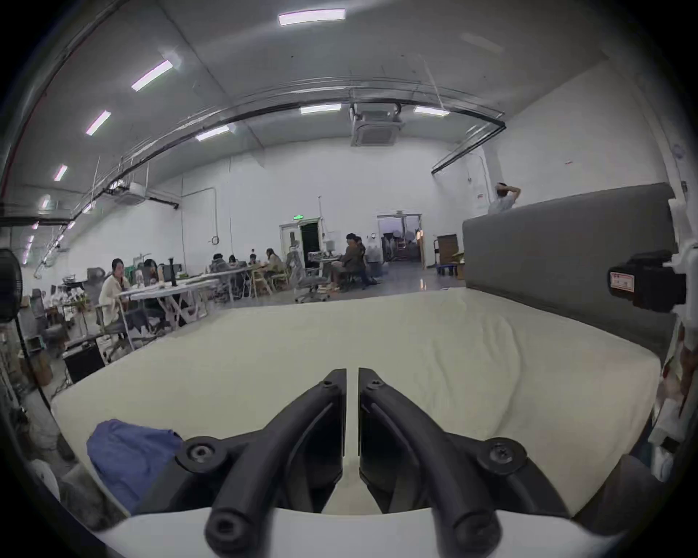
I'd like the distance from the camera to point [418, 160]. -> 708.2 centimeters
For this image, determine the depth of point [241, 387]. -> 47.6 centimeters
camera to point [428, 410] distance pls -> 34.9 centimeters
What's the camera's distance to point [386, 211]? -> 727.1 centimeters
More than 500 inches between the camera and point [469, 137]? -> no
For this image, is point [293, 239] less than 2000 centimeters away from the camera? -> yes
